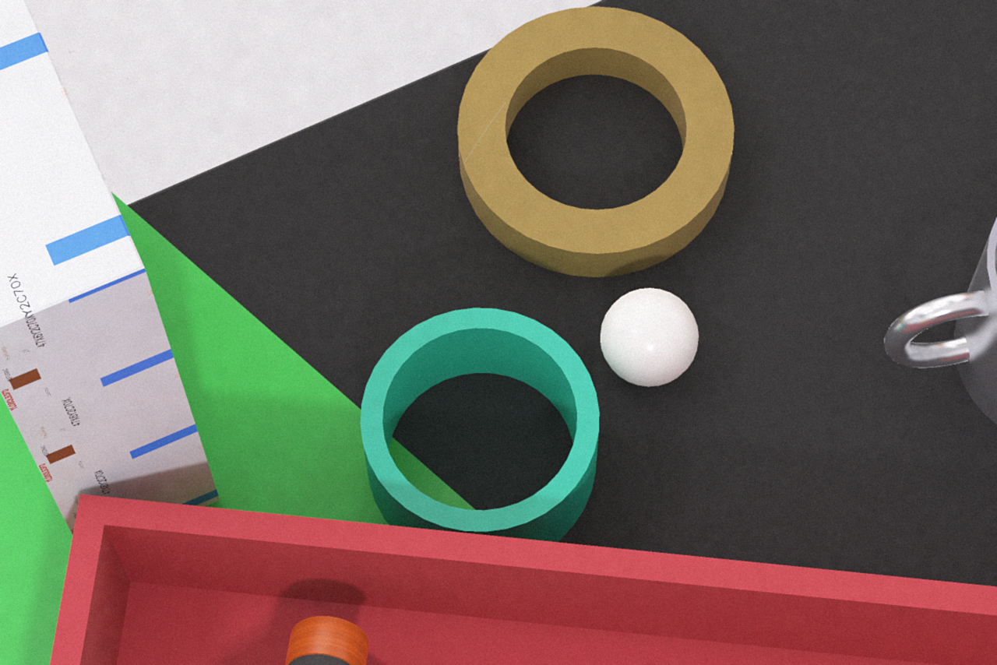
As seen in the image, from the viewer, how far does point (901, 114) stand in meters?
1.128

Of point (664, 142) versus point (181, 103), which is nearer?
point (664, 142)

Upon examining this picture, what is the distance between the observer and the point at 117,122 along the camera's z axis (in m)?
1.842

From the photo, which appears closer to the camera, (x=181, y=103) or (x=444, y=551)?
(x=444, y=551)

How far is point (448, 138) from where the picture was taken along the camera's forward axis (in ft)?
3.694

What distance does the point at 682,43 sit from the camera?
3.659 feet

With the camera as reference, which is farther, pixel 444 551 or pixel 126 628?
pixel 126 628

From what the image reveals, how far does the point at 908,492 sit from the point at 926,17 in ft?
0.721

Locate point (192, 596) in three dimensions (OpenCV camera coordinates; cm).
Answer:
(-12.1, 10.5, 104.5)

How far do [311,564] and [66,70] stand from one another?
932 millimetres

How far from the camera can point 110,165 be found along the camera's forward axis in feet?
6.002

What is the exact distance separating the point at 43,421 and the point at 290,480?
0.547 feet

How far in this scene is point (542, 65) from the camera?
1.114 m

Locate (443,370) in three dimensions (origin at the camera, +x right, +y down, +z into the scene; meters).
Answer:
(-0.022, 0.015, 1.072)

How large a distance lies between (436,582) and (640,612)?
0.080 meters

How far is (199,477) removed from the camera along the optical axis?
40.60 inches

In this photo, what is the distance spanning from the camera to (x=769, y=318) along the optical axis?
1.093 m

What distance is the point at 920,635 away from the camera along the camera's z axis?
0.998 metres

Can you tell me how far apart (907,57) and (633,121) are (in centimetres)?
12.3

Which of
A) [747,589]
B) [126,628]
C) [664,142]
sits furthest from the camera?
[664,142]

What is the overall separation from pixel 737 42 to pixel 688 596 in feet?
0.907

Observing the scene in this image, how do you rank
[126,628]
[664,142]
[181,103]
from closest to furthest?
1. [126,628]
2. [664,142]
3. [181,103]

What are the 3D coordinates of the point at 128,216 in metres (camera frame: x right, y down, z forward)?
(-0.157, -0.049, 1.112)
